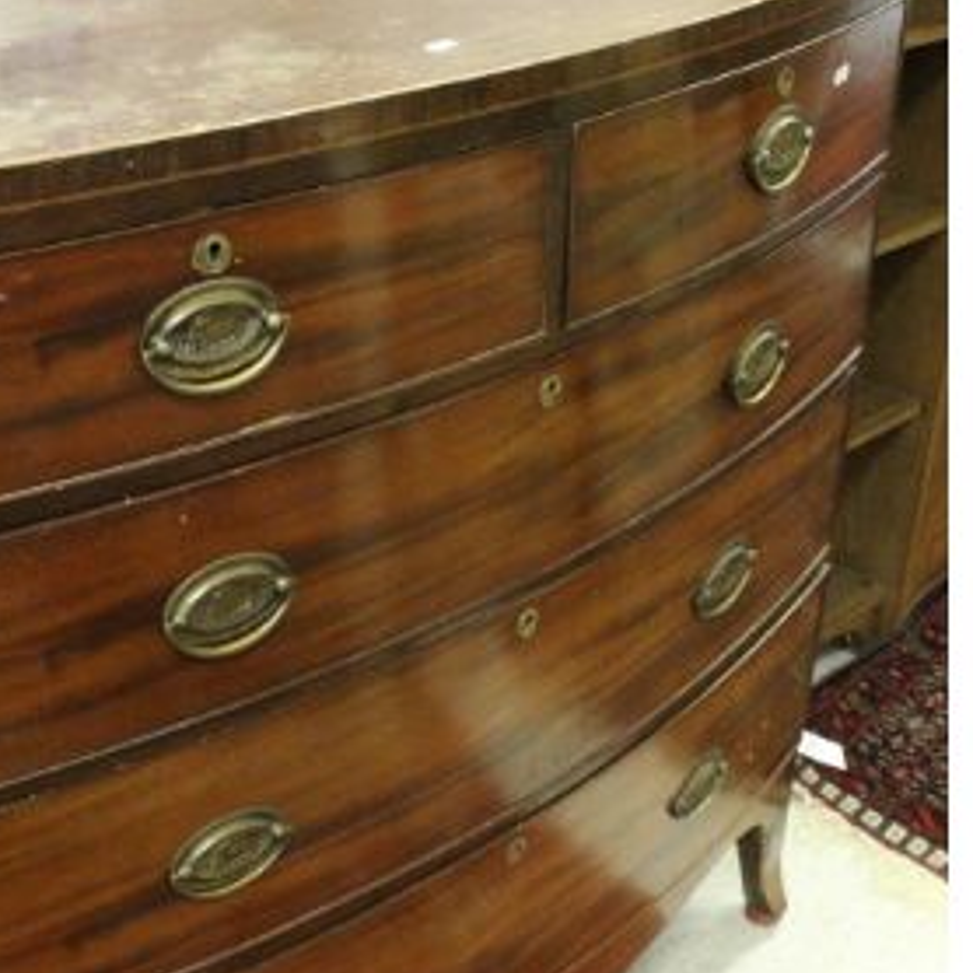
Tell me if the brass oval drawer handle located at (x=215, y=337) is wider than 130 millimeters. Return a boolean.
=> False
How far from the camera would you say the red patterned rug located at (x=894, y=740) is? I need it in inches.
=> 114.7 inches.
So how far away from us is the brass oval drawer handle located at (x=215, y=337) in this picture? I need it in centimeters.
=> Looks like 165.2 centimeters.
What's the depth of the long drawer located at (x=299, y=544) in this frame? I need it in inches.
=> It's roughly 69.4 inches from the lens.
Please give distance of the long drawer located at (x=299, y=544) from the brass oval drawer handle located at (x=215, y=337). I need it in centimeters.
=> Just about 18.9 centimeters.
